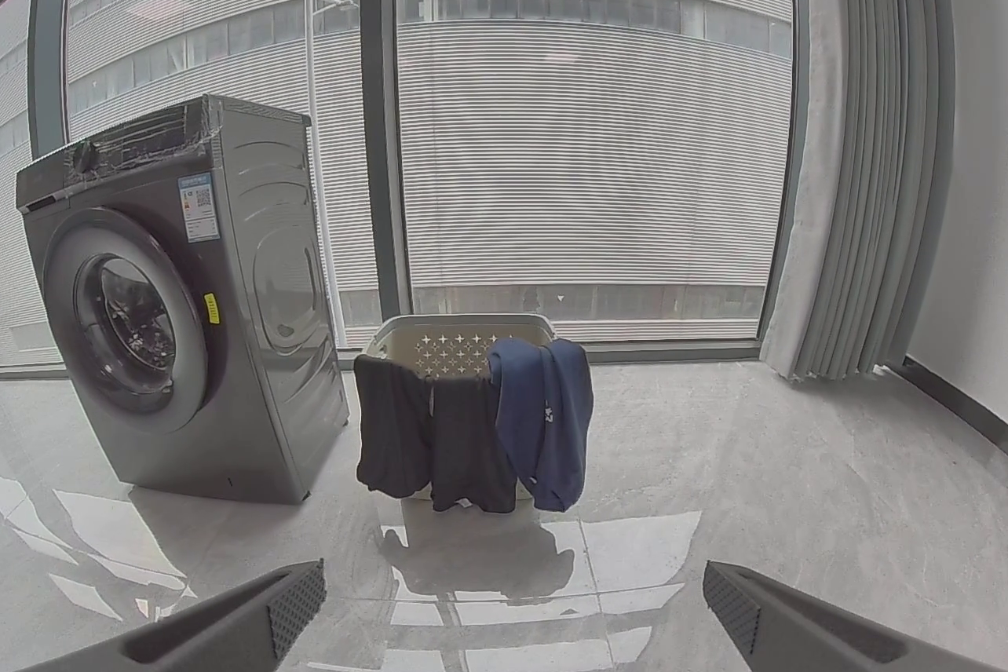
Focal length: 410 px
**Not the length, the width: how wide is the black garment near (473, 469)?**
~12.2 cm.

**Calculate the distance from the dark blue garment near (541, 381) to the grey washing machine near (169, 230).**
~69.5 cm.

